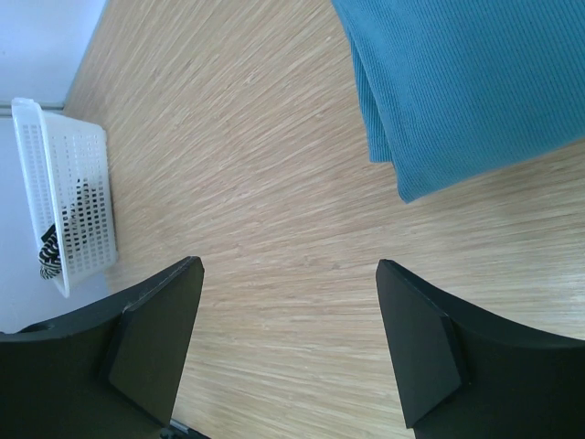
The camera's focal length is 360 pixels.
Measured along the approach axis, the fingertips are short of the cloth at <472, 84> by 7.6 cm.
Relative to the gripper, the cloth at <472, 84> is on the right.
